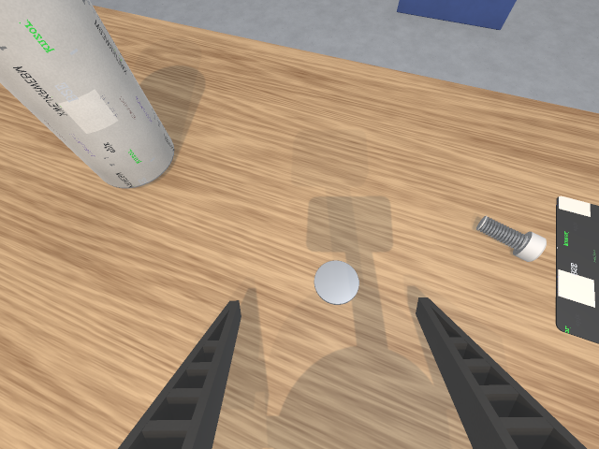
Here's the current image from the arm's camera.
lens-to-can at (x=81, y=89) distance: 13.8 centimeters
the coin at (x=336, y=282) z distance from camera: 16.7 centimeters
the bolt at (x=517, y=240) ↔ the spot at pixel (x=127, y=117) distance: 22.3 centimeters
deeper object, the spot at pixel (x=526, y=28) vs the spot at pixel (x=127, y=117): the spot at pixel (x=526, y=28)
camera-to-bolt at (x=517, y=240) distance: 16.5 centimeters
